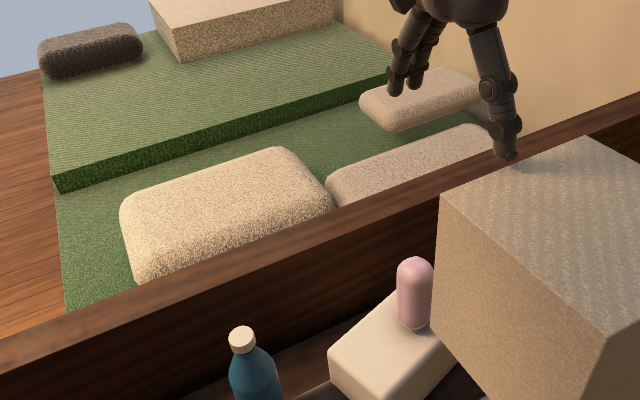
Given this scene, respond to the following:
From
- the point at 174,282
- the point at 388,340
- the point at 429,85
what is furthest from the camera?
the point at 429,85

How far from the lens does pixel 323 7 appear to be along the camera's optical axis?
2368mm

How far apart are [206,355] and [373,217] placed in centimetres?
38.3

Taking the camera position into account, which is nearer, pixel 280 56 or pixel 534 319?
pixel 534 319

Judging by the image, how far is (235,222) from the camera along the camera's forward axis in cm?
124.5

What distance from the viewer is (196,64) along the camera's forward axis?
219.9 centimetres

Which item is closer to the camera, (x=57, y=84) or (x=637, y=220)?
(x=637, y=220)

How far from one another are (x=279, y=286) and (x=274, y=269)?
4.4 centimetres

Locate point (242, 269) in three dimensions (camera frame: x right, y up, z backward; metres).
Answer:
(-0.128, -0.115, -0.820)

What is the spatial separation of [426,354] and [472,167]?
0.407 meters

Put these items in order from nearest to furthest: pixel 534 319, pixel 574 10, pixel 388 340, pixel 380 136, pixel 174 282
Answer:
pixel 534 319 → pixel 388 340 → pixel 174 282 → pixel 574 10 → pixel 380 136

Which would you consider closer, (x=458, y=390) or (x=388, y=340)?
(x=388, y=340)

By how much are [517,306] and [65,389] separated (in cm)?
68.8

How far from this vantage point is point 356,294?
97.4 centimetres

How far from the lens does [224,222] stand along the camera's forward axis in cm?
124.5

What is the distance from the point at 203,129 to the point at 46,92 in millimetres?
860

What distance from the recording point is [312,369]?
2.883 ft

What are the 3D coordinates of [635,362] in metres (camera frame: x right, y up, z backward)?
(0.270, -0.139, -0.425)

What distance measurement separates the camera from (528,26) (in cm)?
144.8

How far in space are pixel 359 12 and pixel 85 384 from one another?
200.4 centimetres

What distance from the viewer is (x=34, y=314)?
1.915 metres

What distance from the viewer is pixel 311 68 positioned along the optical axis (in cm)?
205.7

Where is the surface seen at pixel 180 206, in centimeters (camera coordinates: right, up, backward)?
(-36.8, -1.7, -131.2)
